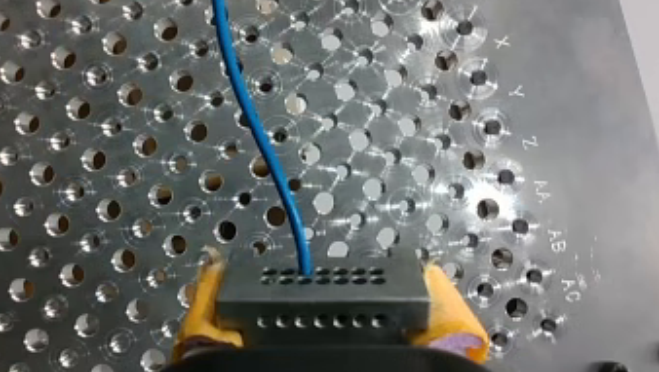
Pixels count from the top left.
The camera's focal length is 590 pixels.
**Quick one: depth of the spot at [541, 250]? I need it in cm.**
About 23.2 centimetres from the camera.

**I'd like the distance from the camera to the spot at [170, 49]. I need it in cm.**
About 22.5 centimetres from the camera.

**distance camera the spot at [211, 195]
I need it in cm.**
Depth: 22.5 centimetres.

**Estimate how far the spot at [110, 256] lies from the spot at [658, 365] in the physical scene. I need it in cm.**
About 21.8 centimetres.

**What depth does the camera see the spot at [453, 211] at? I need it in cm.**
About 23.0 centimetres from the camera.

